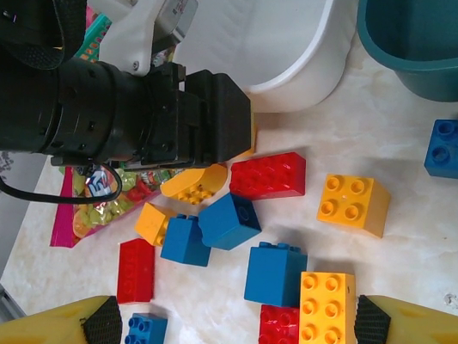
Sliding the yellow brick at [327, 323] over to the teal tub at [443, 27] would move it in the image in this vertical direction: up.
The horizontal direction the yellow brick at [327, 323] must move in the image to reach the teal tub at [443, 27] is right.
